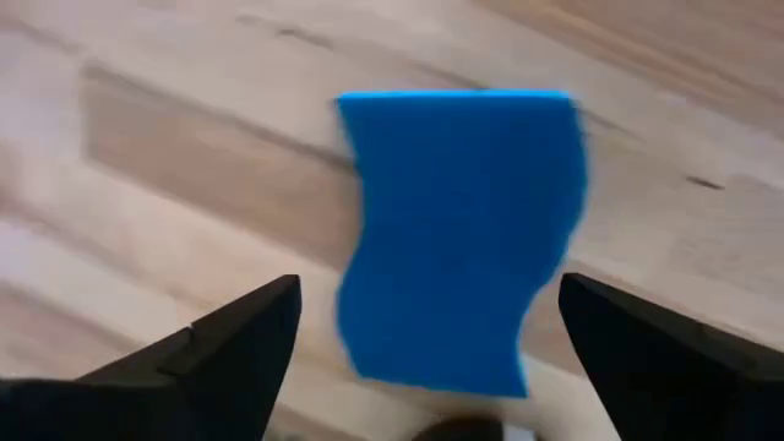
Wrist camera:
To aim the arm at the sponge @ (x=459, y=233), jog it 0.9 cm to the right and 0.5 cm up.
Along where the gripper points, the separation between its tips and the sponge @ (x=459, y=233) is 2.7 cm.
